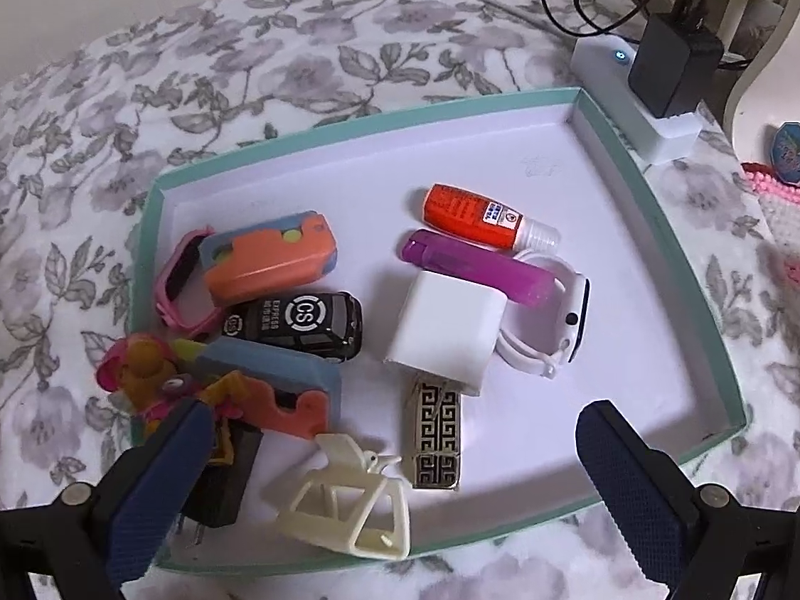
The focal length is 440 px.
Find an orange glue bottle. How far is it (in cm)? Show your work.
Position in the image: (452, 210)
Opposite edges: (423, 200), (557, 245)
Size in the image = √((557 − 423)² + (245 − 200)²) = 141 px
Real size ≈ 7.5 cm
Depth = focal length × real size / size in the image = 440 × 7.5 / 141 = 23.4 cm
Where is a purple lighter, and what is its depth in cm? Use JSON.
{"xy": [527, 284], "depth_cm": 18.9}
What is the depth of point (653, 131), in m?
0.244
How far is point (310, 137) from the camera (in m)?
0.257
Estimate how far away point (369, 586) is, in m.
0.165
